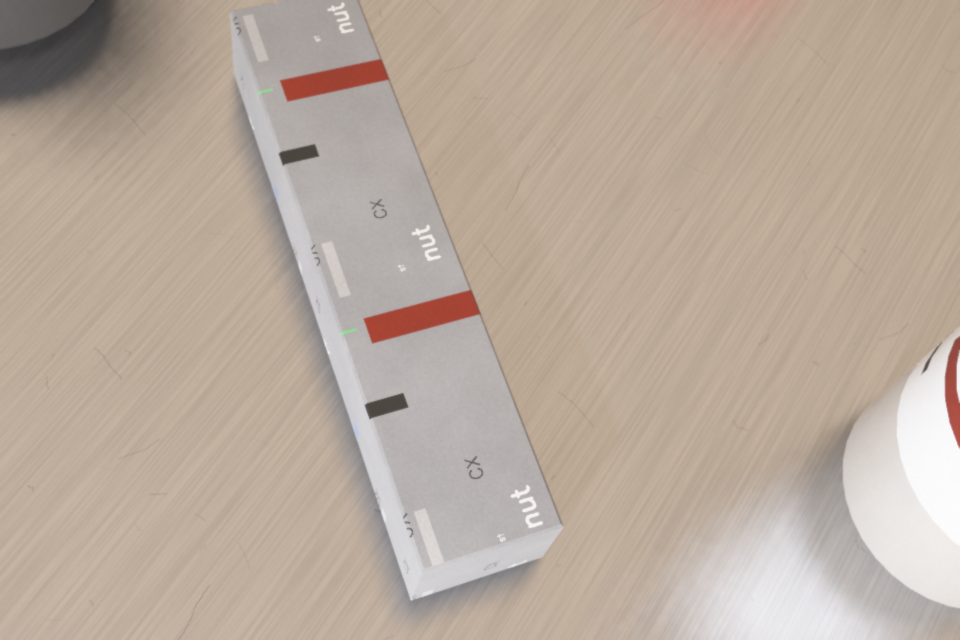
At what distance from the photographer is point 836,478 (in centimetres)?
40.0

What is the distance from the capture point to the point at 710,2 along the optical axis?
475 mm

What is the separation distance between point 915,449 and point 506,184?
0.520ft

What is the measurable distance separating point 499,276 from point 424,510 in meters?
0.100

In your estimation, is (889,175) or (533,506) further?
(889,175)

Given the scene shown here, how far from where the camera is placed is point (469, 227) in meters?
0.420

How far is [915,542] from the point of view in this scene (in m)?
0.368

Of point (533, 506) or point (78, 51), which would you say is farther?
point (78, 51)

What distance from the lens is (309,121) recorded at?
38.8cm

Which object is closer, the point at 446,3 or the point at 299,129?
the point at 299,129

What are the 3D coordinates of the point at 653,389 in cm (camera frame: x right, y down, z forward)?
(5.5, 2.2, 40.4)

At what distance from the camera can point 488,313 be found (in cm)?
40.8

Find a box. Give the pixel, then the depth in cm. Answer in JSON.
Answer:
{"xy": [391, 298], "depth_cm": 36.6}

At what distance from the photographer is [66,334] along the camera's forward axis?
385 mm

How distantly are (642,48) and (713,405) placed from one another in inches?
5.48

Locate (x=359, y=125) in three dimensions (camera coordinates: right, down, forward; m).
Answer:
(-0.037, -0.060, 0.390)

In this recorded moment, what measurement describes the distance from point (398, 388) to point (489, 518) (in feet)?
0.146

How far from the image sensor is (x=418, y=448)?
1.143 feet
